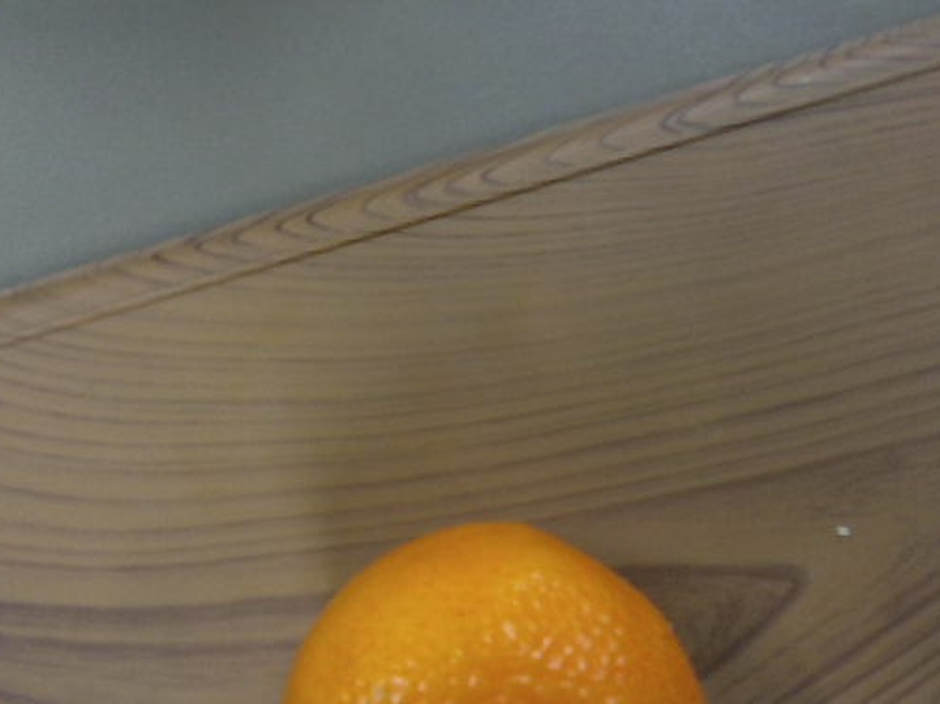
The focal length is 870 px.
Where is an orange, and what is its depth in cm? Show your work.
Location: (487, 652)
Edges: (300, 650), (682, 650)
Apparent size = 682 - 300 = 382 px
Real size ≈ 6.2 cm
Distance from the camera = focal length · real size / apparent size = 870 · 6.2 / 382 = 14.1 cm
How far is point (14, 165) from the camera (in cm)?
20.5
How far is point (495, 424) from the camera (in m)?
0.184
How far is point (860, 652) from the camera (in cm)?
17.7
